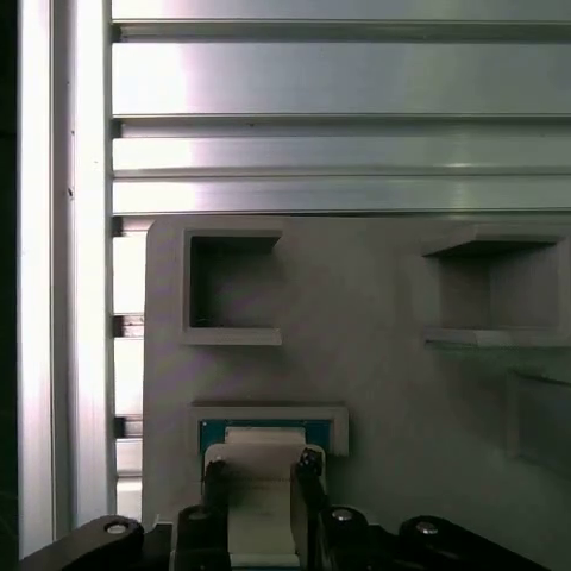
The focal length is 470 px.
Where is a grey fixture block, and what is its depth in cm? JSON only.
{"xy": [507, 276], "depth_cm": 17.3}
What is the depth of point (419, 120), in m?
0.194
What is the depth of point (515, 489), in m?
0.183
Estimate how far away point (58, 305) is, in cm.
18.8
